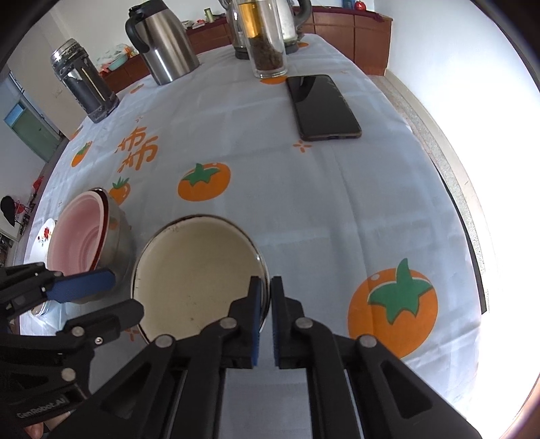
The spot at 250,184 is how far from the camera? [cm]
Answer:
20.4 centimetres
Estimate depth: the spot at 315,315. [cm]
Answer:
14.7 centimetres
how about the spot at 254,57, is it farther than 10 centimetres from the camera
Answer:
yes
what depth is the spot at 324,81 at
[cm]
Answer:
25.3 centimetres
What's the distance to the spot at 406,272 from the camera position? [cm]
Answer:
14.3 centimetres
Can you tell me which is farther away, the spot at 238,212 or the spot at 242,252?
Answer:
the spot at 238,212
